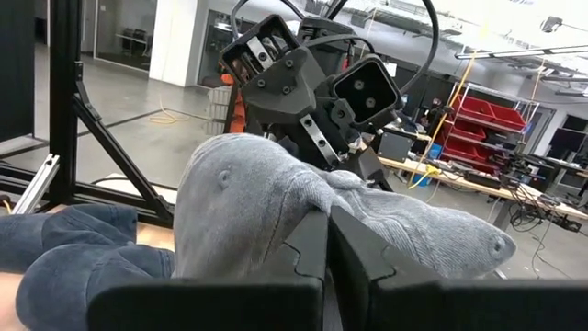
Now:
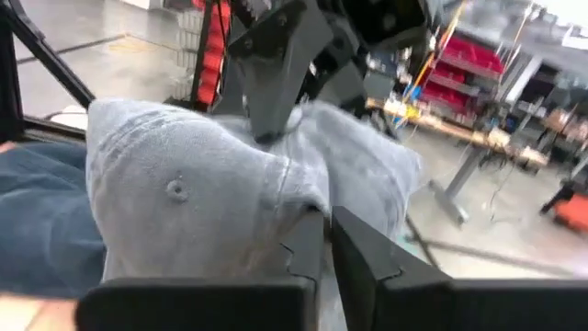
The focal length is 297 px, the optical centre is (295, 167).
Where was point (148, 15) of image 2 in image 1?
[183, 91]
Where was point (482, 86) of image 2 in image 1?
[506, 142]
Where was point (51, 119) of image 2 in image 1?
[97, 184]
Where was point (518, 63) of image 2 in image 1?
[542, 117]
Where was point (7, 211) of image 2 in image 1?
[56, 261]
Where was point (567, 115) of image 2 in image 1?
out of view
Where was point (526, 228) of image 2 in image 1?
hidden
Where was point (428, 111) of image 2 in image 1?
[449, 167]
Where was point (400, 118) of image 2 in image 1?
[420, 174]
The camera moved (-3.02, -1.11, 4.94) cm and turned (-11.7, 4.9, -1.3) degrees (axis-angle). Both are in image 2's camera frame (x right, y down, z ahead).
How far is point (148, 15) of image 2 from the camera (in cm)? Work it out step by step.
In image 1: (183, 91)
Lens distortion: small
With the camera's turn undone = (183, 91) rotated by (11.7, -4.9, 1.3) degrees = (145, 14)
Shift in x = 145 - 148 = -3 px, too small to triangulate
Estimated depth: about 524.5 cm
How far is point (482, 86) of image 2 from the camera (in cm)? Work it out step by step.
In image 1: (506, 142)
Lens distortion: small
With the camera's turn undone = (506, 142) rotated by (11.7, -4.9, 1.3) degrees = (478, 87)
Shift in x = 478 - 482 = -4 px, too small to triangulate
Estimated depth: about 446.4 cm
